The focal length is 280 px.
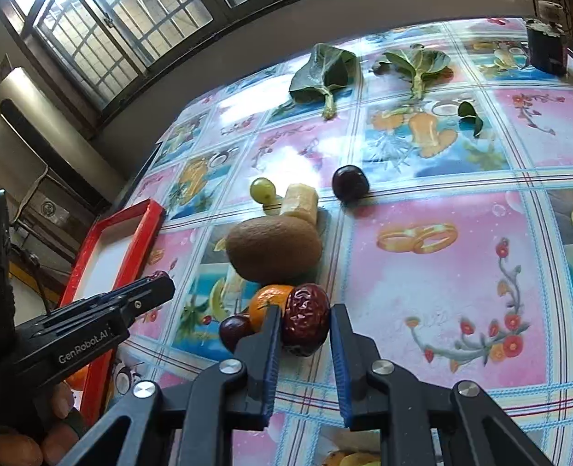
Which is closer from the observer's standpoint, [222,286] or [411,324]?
[411,324]

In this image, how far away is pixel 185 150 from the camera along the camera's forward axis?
46.5 centimetres

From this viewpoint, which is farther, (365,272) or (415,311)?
(365,272)

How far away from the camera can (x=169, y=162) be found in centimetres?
47.5

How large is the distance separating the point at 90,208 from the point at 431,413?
6.659 ft

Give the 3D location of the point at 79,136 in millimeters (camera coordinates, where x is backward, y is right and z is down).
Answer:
(-1502, -1451, -678)

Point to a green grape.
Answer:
(262, 191)

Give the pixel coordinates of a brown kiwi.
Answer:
(274, 249)

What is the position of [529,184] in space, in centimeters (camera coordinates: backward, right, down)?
(-14.1, 16.8, -3.6)

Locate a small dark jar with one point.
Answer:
(547,48)

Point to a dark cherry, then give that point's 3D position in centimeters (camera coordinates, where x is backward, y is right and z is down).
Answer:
[350, 185], at (-19.9, 4.6, -3.5)

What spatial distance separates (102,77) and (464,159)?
2.29 metres

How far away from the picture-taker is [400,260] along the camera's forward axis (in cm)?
16.4

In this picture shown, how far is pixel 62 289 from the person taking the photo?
1551mm

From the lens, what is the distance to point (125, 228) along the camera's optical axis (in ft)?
1.27

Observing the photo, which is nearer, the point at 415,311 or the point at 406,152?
the point at 415,311

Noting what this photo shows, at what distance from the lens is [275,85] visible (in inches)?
16.97

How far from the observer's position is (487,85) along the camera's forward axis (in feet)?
0.71

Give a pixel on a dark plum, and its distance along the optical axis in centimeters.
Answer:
(235, 331), 16.4 centimeters

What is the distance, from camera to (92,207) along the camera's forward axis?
1576 mm

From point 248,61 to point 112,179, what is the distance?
4.222 feet

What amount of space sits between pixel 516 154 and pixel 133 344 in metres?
0.38
